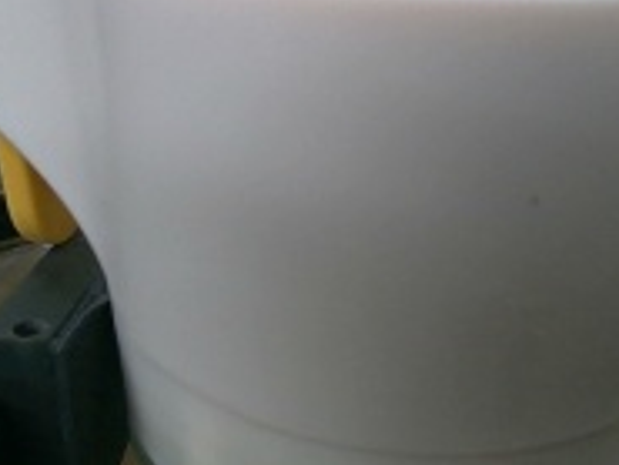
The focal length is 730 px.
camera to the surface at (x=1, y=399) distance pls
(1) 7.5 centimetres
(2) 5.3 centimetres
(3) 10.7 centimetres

1

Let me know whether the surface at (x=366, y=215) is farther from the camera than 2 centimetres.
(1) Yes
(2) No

1

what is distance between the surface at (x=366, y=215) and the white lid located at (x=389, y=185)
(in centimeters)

0.3 centimetres

